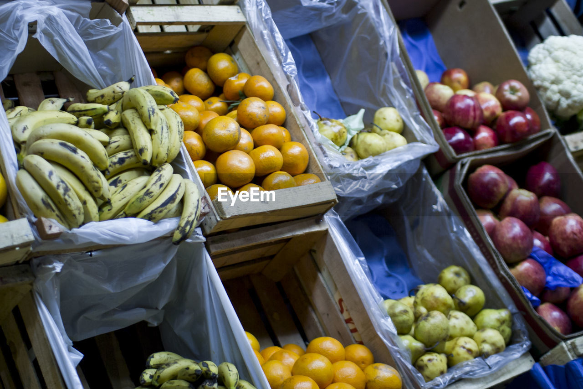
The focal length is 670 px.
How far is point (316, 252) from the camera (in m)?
1.451
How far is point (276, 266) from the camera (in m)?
1.501
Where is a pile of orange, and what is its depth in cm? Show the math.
Location: (234, 127)
Edge pixels: (185, 58), (284, 187)
Size in pixels = √((284 − 185)² + (187 − 58)²) = 163 px
Actual size ≈ 34.4 cm
Distance = focal length × actual size ÷ size in pixels = 670 × 34.4 ÷ 163 = 141.4 cm
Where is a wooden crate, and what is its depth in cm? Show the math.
Location: (251, 62)
Edge pixels: (178, 4), (295, 218)
Size in pixels = √((295 − 178)² + (218 − 4)²) = 244 px
Actual size ≈ 53.5 cm
Distance = focal length × actual size ÷ size in pixels = 670 × 53.5 ÷ 244 = 146.9 cm
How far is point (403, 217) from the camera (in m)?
1.759
